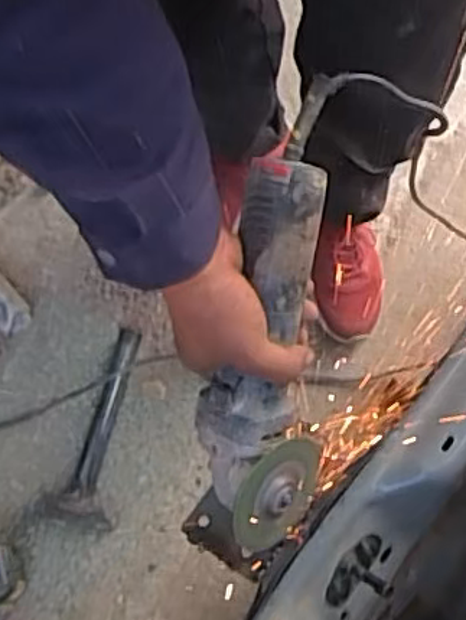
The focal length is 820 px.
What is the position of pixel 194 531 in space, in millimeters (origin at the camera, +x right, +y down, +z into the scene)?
(-33, 189, 685)

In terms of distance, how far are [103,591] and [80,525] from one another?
0.098 meters

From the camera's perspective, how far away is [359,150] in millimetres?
797

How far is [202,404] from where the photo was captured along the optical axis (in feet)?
2.087

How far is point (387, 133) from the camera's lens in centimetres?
75.8

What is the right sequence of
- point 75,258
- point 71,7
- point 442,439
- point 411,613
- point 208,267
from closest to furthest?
point 71,7, point 208,267, point 442,439, point 411,613, point 75,258

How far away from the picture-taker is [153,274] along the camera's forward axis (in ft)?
1.748

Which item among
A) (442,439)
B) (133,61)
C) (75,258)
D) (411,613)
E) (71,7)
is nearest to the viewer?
(71,7)

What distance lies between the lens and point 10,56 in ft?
1.281

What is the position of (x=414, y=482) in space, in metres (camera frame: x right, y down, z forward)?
(0.149, 0.142, 0.653)

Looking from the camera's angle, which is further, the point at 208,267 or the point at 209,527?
the point at 209,527

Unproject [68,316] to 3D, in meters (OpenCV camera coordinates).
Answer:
(-0.247, 0.012, 1.256)

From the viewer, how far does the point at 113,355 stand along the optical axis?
4.002 feet

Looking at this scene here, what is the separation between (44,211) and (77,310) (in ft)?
0.581

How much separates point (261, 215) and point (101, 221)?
0.465 feet

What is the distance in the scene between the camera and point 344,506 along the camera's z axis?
0.643 meters

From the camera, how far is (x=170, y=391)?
3.927 ft

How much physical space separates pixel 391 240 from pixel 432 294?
107 mm

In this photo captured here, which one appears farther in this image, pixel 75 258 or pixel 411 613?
pixel 75 258

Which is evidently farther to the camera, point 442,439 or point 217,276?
point 442,439

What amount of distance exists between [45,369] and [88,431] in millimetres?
118

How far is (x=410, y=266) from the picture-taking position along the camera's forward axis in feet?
4.111

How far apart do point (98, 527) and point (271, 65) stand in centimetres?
65.9
